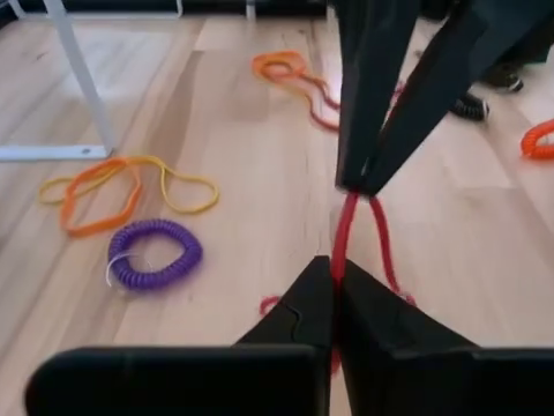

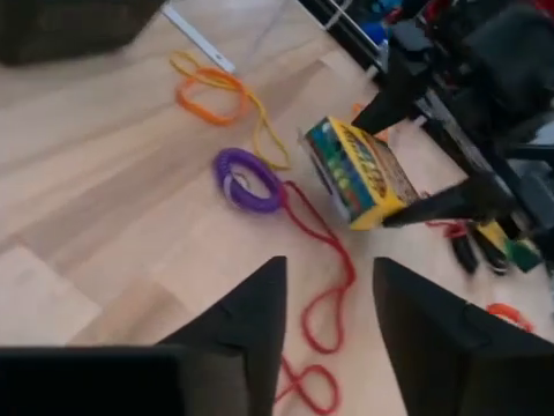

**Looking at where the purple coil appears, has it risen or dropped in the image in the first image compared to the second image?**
dropped

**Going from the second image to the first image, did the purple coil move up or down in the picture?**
down

